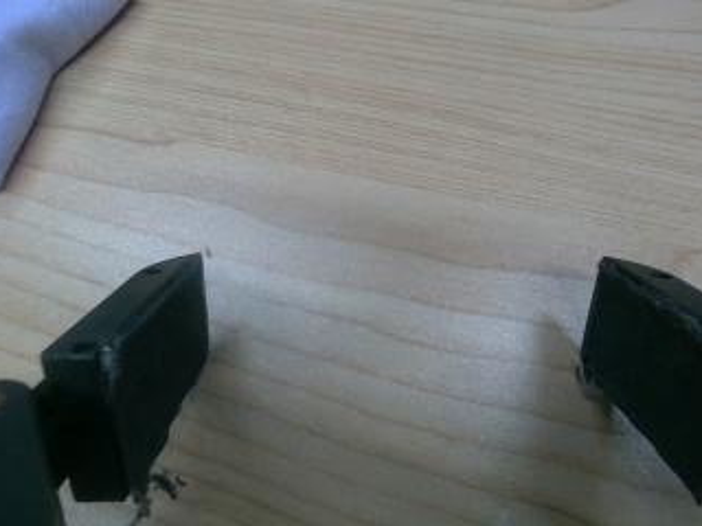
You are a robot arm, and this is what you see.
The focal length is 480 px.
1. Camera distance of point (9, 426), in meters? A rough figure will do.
roughly 0.05 meters
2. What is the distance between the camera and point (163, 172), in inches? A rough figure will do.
roughly 5 inches
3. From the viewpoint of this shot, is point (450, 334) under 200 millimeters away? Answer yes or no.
yes
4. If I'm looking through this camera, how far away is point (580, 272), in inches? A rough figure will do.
roughly 4 inches
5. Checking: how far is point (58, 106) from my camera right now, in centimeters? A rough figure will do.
roughly 13 centimeters
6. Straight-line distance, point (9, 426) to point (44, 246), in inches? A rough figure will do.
roughly 3 inches
